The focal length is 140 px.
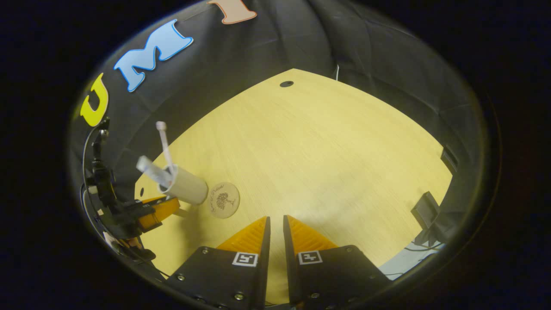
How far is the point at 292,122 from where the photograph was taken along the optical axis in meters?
0.349

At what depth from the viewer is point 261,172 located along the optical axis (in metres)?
0.294

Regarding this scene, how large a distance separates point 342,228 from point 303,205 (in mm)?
87

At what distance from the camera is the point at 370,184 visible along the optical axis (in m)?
0.206

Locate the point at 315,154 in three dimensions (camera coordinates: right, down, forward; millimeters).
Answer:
(81, -9, 277)

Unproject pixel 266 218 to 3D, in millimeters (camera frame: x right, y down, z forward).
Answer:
(-11, 75, 139)

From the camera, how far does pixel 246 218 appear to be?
0.246 meters

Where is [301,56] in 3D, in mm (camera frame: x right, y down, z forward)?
(125, -570, 493)

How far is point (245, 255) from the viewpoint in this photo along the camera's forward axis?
0.067 m

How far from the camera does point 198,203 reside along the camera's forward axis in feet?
0.932

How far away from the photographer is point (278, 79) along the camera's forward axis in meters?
0.526

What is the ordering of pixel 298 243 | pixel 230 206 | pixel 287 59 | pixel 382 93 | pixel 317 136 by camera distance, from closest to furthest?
pixel 298 243
pixel 230 206
pixel 317 136
pixel 382 93
pixel 287 59

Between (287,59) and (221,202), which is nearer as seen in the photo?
(221,202)

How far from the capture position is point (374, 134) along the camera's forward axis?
0.252 metres

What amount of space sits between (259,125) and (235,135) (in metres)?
0.080

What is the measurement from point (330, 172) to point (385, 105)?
29.8 cm

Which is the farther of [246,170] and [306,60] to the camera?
[306,60]

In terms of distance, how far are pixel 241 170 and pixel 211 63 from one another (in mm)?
492

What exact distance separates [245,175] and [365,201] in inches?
9.97

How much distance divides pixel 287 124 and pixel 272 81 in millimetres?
344

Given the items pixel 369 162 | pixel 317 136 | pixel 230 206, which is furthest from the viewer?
pixel 317 136

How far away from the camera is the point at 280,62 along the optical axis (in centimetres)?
50.9

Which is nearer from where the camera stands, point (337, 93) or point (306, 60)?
point (337, 93)
